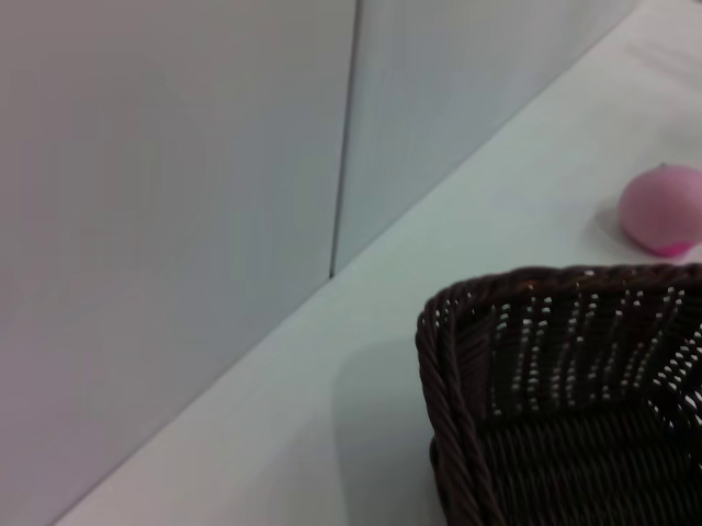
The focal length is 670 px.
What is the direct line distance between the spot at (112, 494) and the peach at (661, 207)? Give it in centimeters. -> 38.5 cm
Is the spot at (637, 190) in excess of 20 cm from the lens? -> yep
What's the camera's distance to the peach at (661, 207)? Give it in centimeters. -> 45.8 cm
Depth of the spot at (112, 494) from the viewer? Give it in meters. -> 0.341 m
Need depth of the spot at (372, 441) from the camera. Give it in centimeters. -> 37.0 cm
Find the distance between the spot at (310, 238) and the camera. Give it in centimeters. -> 39.1 cm
